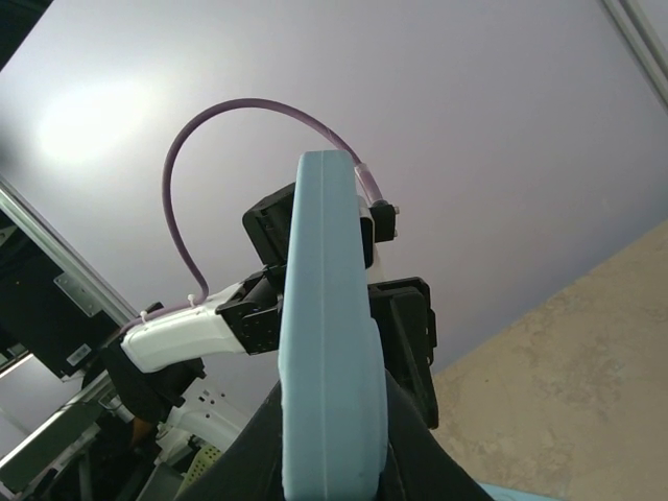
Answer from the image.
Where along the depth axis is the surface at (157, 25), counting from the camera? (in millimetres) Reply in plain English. From where the picture was taken, the surface at (157, 25) is about 679 mm away.
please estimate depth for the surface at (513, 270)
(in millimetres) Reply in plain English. In camera coordinates, the surface at (513, 270) has a depth of 768 mm.
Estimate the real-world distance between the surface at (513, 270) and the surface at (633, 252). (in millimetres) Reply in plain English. Straight-line distance, the surface at (513, 270) to the surface at (633, 252): 190 mm.
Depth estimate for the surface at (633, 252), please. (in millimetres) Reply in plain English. From the lens, the surface at (633, 252) is about 670 mm away.
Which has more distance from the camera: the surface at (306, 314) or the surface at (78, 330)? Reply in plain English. Ranking the surface at (78, 330) and the surface at (306, 314) by depth, the farther comes out as the surface at (78, 330).
